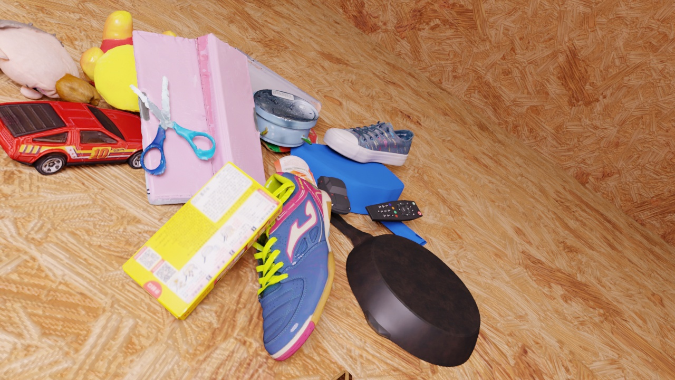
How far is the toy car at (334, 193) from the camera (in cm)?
75.9
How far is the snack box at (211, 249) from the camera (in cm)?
48.8
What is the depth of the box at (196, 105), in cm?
64.1
